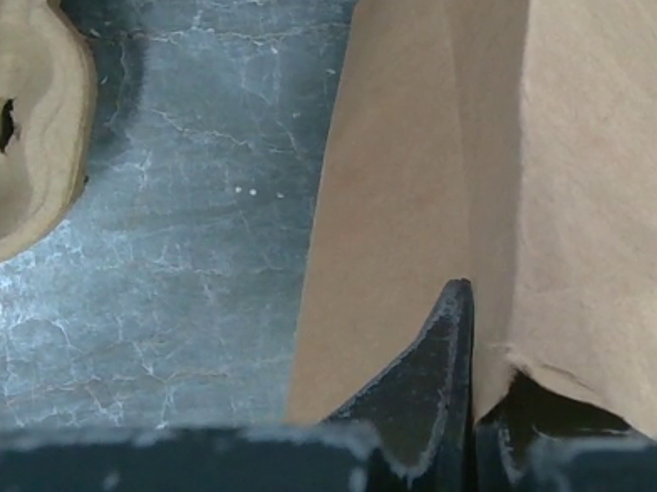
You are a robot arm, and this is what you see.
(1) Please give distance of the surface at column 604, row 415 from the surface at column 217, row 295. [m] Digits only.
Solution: 0.331
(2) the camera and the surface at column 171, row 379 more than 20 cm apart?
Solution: yes
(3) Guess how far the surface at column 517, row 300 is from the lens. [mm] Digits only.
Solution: 114
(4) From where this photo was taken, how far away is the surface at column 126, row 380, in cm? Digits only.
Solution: 39.9
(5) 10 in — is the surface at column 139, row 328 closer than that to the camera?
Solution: no
